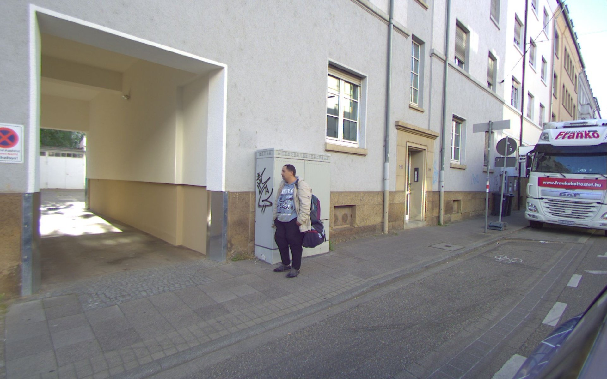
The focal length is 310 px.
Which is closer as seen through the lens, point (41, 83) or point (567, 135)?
point (41, 83)

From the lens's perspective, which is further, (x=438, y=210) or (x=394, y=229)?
(x=438, y=210)

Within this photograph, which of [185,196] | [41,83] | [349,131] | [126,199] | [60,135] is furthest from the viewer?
[60,135]

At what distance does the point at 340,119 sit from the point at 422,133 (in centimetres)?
371

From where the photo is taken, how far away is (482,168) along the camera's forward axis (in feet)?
44.9

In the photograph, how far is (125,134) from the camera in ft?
28.8

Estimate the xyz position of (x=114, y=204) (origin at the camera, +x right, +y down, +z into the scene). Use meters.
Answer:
(-5.79, 0.55, 9.84)

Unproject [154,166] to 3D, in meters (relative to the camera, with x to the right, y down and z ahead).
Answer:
(-3.29, -0.41, 7.11)

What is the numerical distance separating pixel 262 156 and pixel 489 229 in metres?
8.08

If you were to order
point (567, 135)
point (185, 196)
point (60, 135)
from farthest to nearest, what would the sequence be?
1. point (60, 135)
2. point (567, 135)
3. point (185, 196)

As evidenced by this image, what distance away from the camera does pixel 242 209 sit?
17.5ft

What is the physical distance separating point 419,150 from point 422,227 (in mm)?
2418

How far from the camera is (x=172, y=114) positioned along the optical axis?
20.6ft

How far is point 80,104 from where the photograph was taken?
12.3 metres

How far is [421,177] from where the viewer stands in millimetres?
10062

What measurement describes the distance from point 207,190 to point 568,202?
11.3 m

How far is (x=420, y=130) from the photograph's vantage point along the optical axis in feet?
31.1

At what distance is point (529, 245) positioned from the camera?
25.3 ft

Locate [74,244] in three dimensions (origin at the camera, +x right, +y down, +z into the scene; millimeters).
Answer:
(-4256, 1076, 5940)

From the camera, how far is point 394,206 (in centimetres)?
868

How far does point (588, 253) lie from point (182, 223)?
8941mm

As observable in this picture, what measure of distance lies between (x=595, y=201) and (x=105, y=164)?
15689 mm

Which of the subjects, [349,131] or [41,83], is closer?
[41,83]
